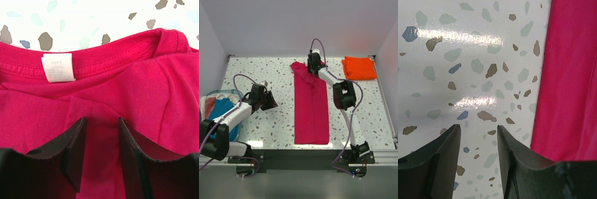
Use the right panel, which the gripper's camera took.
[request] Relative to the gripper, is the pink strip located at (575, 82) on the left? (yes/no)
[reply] no
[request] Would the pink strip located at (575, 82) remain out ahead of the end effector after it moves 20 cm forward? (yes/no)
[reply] no
